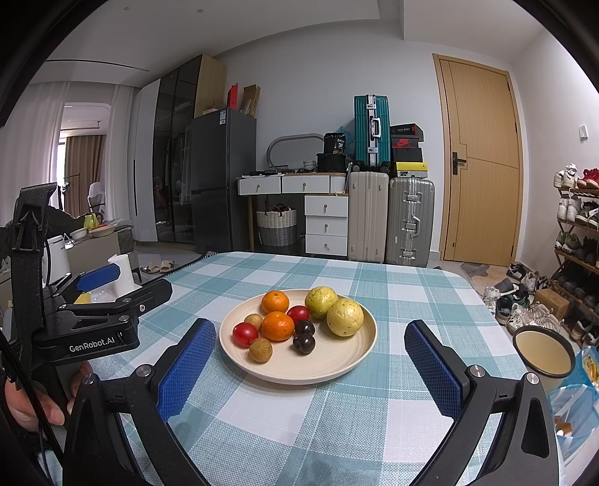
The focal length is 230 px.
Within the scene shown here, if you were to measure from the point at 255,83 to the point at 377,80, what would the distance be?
1419 millimetres

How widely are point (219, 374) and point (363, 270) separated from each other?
388mm

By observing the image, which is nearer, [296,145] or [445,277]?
[445,277]

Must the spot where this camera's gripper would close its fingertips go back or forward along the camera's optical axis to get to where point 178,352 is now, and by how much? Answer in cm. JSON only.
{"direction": "back", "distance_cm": 5.5}

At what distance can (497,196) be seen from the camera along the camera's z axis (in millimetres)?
1780

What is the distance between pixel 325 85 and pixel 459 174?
1.69m

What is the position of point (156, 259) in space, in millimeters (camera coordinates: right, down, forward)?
(-1729, 8, 2166)

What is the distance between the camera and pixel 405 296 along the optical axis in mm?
387

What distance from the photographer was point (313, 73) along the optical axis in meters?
1.93

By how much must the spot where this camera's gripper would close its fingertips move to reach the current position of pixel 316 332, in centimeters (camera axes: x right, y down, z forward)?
(0.6, 5.9, 15.8)

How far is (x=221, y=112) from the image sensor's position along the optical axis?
1.77 metres

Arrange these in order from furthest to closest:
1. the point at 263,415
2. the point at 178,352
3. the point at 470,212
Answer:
the point at 470,212
the point at 263,415
the point at 178,352

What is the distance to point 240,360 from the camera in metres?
0.23

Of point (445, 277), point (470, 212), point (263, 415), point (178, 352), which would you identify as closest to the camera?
point (178, 352)

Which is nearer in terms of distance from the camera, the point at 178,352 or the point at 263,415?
the point at 178,352

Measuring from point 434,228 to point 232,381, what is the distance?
2364mm

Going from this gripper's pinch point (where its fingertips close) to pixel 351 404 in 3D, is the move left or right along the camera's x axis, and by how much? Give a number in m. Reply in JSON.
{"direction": "right", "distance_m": 0.036}

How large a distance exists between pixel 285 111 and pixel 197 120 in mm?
961

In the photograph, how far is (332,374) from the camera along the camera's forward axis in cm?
18.7

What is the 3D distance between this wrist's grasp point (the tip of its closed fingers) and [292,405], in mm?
110

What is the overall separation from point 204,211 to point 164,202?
0.91 m

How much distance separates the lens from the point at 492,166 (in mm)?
1715

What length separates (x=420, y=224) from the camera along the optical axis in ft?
5.29

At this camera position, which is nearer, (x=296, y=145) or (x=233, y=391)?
(x=233, y=391)

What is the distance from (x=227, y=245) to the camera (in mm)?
2208

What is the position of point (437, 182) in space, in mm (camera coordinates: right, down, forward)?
(1275, -763, 1970)

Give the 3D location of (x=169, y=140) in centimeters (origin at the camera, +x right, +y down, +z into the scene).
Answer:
(-172.1, -144.7, 215.3)
